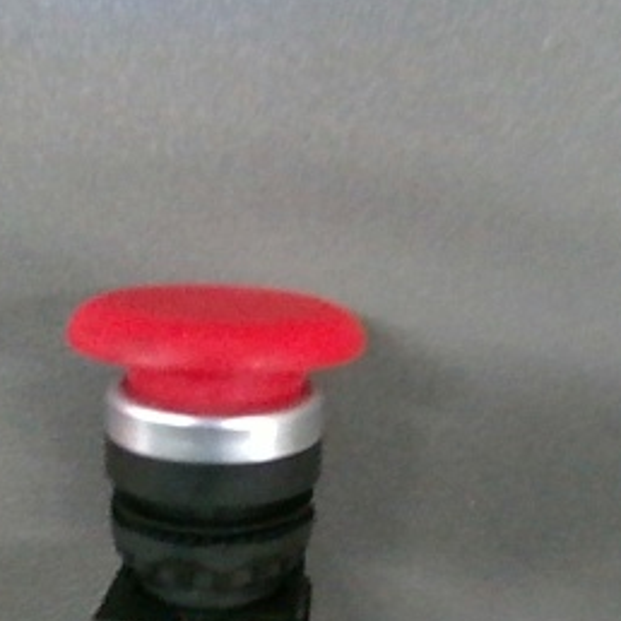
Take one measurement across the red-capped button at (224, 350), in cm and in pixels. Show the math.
True size ≈ 3.9 cm
Opposite edges: (73, 350), (362, 350)
Size in the image = 362 - 73 = 289 px
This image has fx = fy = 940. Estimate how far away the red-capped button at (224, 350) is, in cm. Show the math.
Distance from the camera = focal length · true size / size in the image = 940 · 3.9 / 289 = 12.7 cm
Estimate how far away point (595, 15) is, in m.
0.131
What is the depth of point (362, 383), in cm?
14.6
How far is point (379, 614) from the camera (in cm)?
15.6
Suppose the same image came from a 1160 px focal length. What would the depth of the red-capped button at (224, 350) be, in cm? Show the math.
Distance from the camera = focal length · true size / size in the image = 1160 · 3.9 / 289 = 15.7 cm
